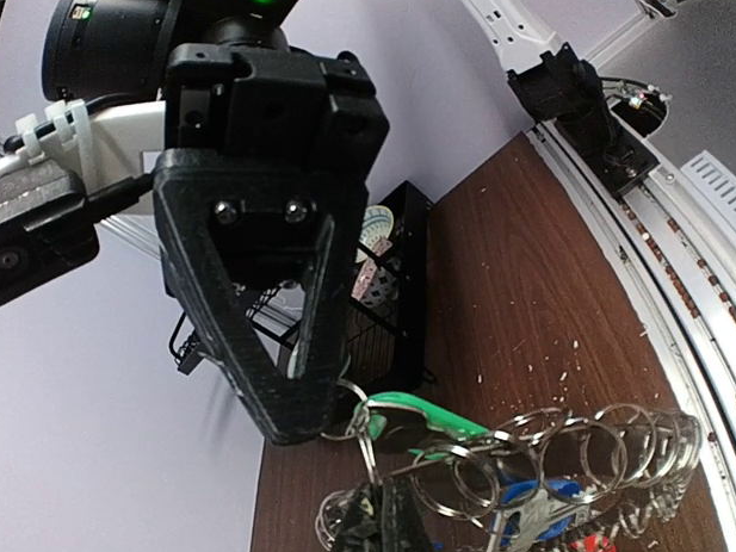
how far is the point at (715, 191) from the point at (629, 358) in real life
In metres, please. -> 0.186 m
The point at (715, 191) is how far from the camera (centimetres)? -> 27.7 cm
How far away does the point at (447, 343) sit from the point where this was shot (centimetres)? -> 49.0 cm
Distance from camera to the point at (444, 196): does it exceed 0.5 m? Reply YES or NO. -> YES
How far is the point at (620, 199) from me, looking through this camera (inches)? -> 14.7 in
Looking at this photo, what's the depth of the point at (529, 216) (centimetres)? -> 48.7 cm
